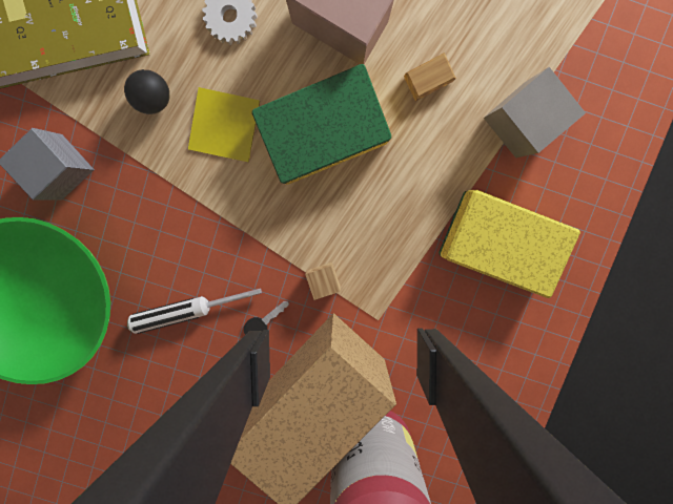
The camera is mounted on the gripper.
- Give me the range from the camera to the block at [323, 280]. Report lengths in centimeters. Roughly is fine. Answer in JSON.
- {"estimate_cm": 36}
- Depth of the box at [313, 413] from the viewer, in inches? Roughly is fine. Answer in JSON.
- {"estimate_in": 12}
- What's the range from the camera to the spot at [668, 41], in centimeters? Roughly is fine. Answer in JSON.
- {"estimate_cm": 35}
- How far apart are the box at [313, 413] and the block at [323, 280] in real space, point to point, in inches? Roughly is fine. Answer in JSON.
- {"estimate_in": 4}
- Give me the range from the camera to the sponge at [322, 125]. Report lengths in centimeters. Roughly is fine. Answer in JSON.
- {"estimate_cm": 33}
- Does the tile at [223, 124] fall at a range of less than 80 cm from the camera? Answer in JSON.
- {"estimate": true}
